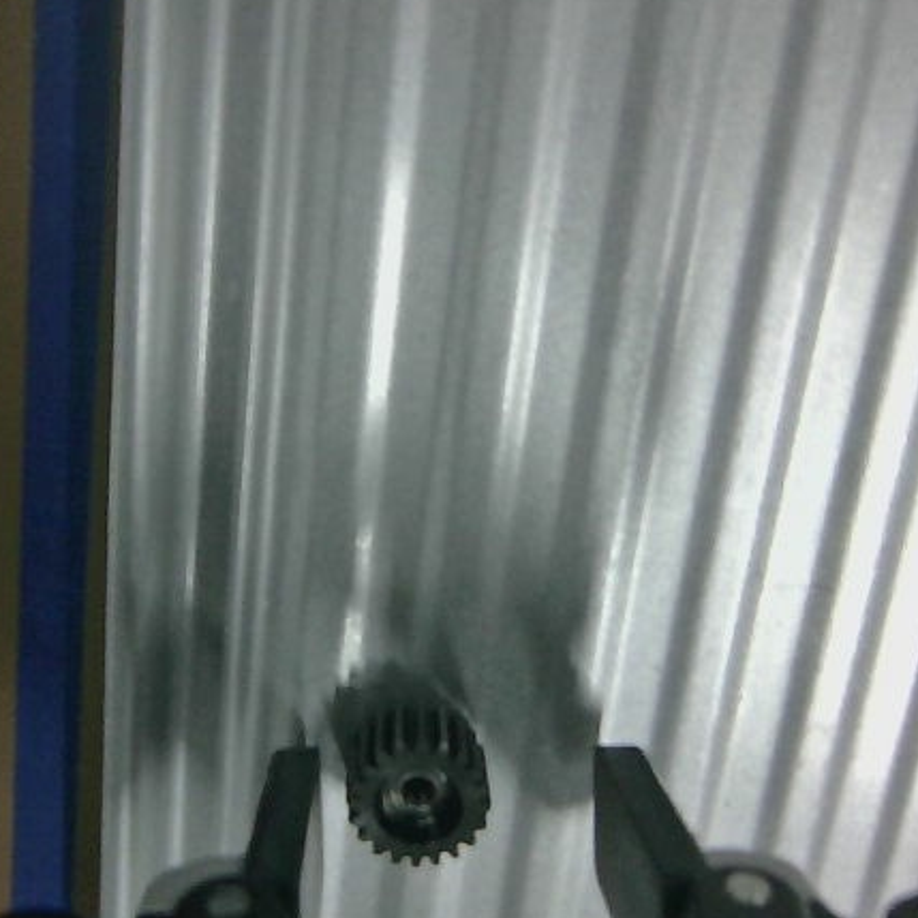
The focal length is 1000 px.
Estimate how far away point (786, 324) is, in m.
0.15
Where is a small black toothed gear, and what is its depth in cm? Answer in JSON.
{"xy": [418, 799], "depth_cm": 15.7}
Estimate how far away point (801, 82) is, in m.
0.14
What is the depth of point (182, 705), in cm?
16.3
